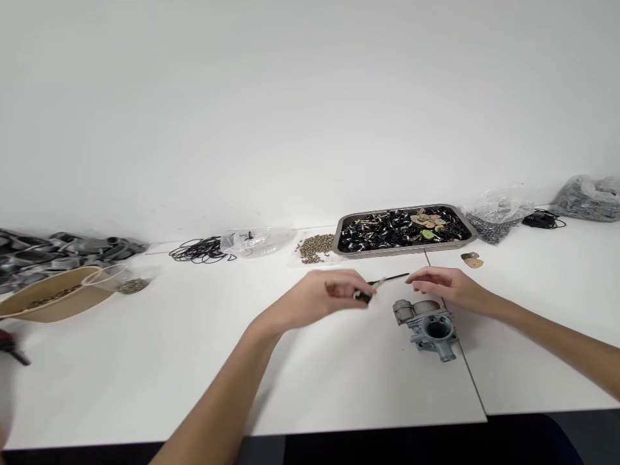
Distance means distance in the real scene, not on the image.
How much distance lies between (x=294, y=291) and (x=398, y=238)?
0.866 feet

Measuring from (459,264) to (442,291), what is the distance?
15.7 centimetres

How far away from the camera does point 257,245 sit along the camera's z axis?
0.589 m

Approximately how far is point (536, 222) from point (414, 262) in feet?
1.093

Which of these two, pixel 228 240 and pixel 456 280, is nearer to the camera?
pixel 456 280

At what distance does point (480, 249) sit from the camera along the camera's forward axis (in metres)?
0.352

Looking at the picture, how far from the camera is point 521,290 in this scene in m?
0.253

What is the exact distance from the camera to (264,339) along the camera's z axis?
23.8 centimetres

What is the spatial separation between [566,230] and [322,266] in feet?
1.890

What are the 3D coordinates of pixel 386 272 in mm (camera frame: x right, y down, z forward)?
(143, 103, 374)

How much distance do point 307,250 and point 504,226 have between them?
0.468 metres

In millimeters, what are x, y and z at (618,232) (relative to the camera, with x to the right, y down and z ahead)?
(647, 1, 251)

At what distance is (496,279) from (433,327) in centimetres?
19.3

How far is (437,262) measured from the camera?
365 millimetres

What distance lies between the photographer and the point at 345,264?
1.469ft

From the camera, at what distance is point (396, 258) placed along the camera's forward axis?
416 mm

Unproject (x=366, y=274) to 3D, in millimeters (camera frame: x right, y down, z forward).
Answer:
(105, 108, 384)

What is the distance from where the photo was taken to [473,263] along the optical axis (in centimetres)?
32.9

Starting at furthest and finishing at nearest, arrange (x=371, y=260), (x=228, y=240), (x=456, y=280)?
(x=228, y=240) > (x=371, y=260) > (x=456, y=280)

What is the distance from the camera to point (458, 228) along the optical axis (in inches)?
15.23

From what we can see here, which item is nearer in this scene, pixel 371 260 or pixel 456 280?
pixel 456 280

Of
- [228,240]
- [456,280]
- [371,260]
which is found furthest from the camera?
[228,240]
